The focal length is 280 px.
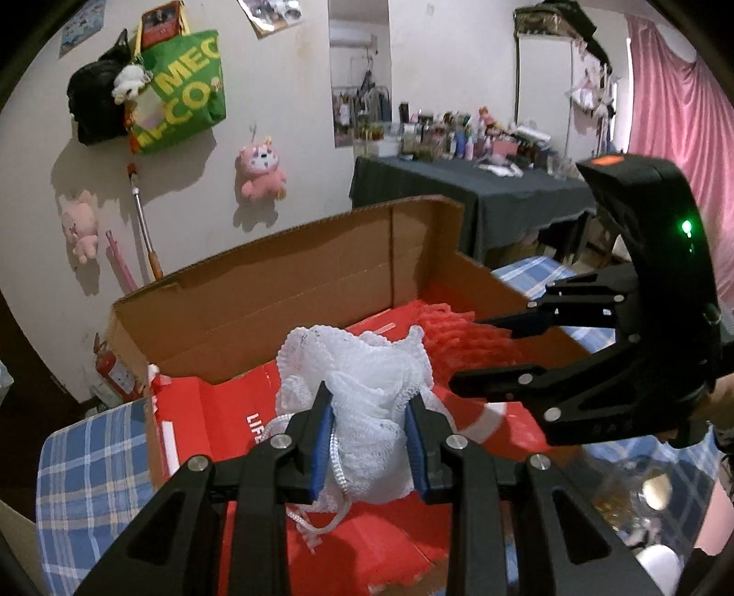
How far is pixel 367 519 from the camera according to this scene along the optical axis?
6.82 inches

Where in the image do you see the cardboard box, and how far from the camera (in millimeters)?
(285,294), 260 millimeters

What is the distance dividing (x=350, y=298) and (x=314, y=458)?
24.4cm

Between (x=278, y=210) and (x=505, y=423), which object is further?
(x=278, y=210)

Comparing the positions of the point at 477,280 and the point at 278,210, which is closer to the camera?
the point at 477,280

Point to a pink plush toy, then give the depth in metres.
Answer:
(259,172), 0.855 metres

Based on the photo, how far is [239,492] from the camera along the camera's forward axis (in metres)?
0.054

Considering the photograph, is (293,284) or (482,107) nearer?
(293,284)

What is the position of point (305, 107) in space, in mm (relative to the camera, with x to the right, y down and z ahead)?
(-244, -826, 853)

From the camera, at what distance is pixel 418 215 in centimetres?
29.1

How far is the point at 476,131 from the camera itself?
1.146 meters

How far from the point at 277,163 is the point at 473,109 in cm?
116.4

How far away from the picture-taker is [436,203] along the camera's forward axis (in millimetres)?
289

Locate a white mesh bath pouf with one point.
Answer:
(363,413)

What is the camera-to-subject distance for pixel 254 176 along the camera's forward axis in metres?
0.861

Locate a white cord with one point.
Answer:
(314, 530)

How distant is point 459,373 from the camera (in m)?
0.155

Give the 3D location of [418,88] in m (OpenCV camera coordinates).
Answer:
(0.244, -1.101, 1.000)

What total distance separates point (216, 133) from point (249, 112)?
0.144 metres

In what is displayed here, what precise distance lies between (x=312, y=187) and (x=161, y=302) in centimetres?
105.0

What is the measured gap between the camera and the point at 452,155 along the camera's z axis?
1.123 metres
